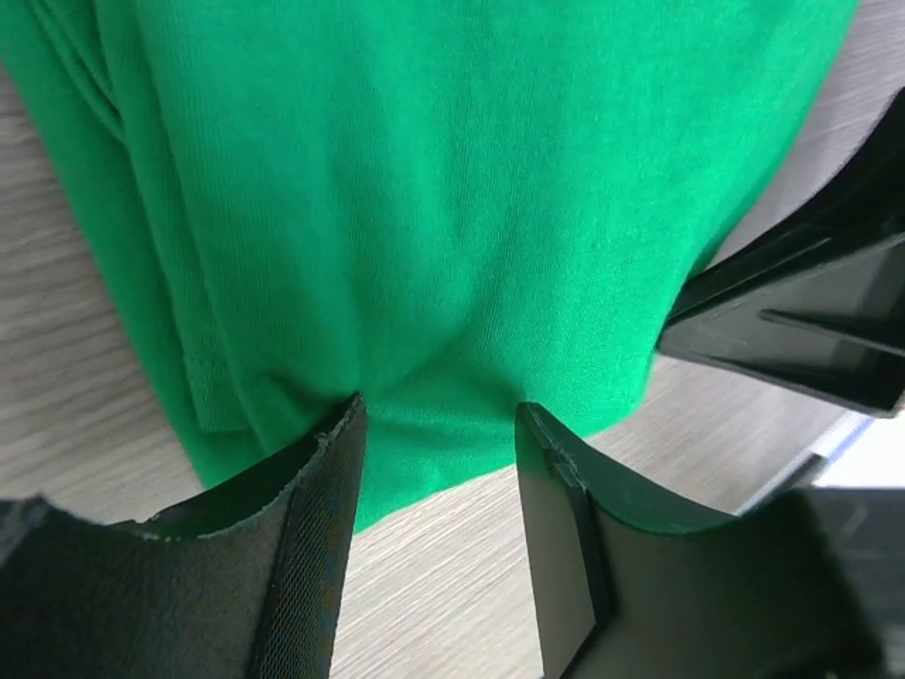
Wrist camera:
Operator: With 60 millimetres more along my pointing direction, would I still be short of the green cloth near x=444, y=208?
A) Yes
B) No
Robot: B)
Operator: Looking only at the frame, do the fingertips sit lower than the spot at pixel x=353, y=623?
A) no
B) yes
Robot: A)
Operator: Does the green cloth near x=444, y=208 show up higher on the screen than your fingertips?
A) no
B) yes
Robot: B)
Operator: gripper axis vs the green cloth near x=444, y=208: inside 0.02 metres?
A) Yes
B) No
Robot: B)
